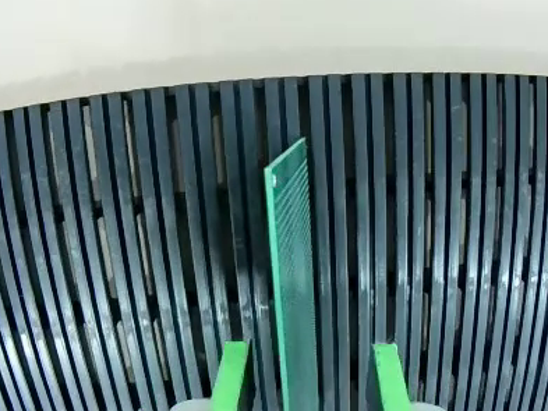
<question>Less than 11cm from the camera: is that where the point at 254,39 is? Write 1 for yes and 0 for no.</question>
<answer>0</answer>
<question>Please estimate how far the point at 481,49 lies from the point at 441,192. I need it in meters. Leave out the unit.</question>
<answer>0.070</answer>
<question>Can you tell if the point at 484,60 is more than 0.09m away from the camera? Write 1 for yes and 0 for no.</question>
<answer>1</answer>
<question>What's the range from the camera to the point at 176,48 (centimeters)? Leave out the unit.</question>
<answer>19.0</answer>
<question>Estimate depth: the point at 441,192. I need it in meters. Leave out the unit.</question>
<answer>0.188</answer>
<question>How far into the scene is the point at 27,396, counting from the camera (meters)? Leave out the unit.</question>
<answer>0.193</answer>
